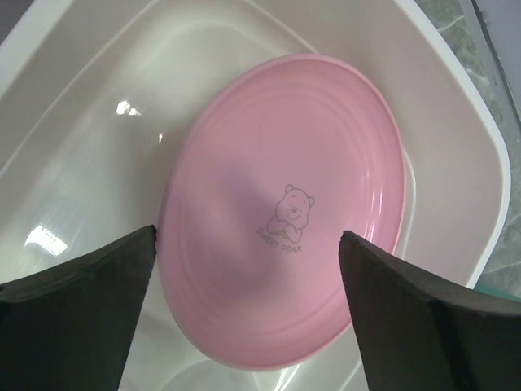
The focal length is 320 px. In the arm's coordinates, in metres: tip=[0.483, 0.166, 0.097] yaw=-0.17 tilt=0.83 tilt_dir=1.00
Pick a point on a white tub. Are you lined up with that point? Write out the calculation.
White tub: pixel (107, 81)
Where the gripper would land, going straight down: (222, 219)
Gap right in the picture ~ -0.059 m
Gap up in the picture ~ 0.077 m
Picture right, in the arm's axes = (cos(yaw), sin(yaw)) = (cos(-0.17), sin(-0.17)) = (0.986, -0.169)
Picture up, in the arm's axes = (-sin(yaw), cos(yaw)) = (0.169, 0.986)
Move = gap right * picture right + gap up * picture up = -0.059 * (0.986, -0.169) + 0.077 * (0.169, 0.986) = (-0.045, 0.086) m
Target = tip + move = (0.483, 0.166) + (-0.045, 0.086) = (0.438, 0.252) m
Length of the move = sqrt((-0.045)**2 + 0.086**2) = 0.097 m
Lined up (within 0.02 m)? 0.097 >= 0.02, so no
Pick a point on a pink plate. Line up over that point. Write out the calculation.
Pink plate: pixel (290, 162)
Where the gripper would land, going straight down: (222, 219)
Gap right in the picture ~ 0.045 m
Gap up in the picture ~ 0.033 m
Picture right, in the arm's axes = (cos(yaw), sin(yaw)) = (cos(-0.17), sin(-0.17)) = (0.986, -0.169)
Picture up, in the arm's axes = (-sin(yaw), cos(yaw)) = (0.169, 0.986)
Move = gap right * picture right + gap up * picture up = 0.045 * (0.986, -0.169) + 0.033 * (0.169, 0.986) = (0.050, 0.025) m
Target = tip + move = (0.483, 0.166) + (0.050, 0.025) = (0.533, 0.191) m
Length of the move = sqrt(0.050**2 + 0.025**2) = 0.056 m
Lined up before moving (within 0.02 m)? 0.056 >= 0.02, so no
